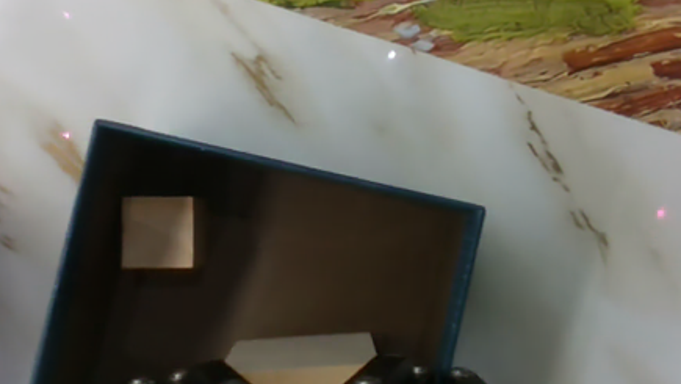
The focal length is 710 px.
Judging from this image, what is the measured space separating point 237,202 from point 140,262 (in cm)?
5.3

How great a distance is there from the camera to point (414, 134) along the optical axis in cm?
32.6

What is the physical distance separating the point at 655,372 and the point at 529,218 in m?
0.087

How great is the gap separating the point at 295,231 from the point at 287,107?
57mm

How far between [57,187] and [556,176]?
230mm

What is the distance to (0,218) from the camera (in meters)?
0.325

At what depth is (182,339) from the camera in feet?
1.058

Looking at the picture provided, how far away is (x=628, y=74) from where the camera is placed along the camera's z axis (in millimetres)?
327

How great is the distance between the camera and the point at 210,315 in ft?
1.059

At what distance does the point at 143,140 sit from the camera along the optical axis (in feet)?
0.951

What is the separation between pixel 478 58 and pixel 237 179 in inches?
4.88

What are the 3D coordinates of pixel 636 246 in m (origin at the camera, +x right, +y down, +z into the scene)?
(0.133, 0.024, 0.326)

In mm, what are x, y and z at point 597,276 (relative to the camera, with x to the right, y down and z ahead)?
(115, 38, 326)

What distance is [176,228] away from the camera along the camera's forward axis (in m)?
0.293

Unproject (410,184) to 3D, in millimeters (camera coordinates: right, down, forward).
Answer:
(32, -4, 326)

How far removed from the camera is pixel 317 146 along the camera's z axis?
32.6cm

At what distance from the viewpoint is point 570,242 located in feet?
1.069

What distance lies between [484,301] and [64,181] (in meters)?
0.201
